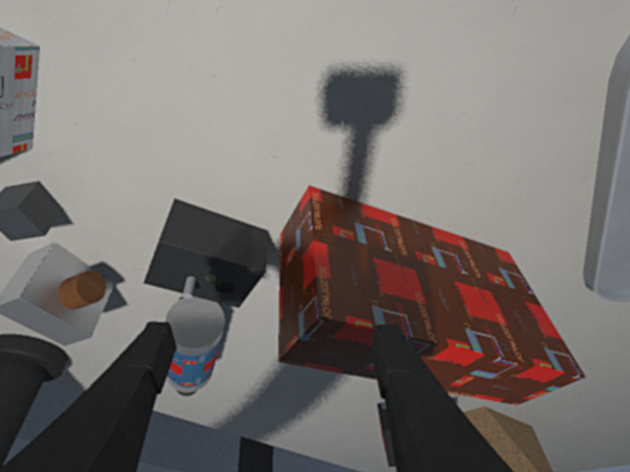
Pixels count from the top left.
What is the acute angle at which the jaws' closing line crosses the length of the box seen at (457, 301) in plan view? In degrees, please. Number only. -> 24
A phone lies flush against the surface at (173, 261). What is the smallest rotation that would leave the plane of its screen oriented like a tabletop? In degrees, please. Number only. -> 0
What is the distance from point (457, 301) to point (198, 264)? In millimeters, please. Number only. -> 173
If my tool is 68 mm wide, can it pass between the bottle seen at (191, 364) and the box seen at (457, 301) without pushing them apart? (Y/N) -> Y
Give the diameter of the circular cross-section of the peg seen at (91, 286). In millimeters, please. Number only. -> 27
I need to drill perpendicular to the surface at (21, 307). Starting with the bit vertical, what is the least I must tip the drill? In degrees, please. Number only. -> 2
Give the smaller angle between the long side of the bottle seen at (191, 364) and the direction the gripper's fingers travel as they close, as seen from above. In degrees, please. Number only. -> 75
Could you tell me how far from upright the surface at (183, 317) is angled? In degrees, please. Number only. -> 0
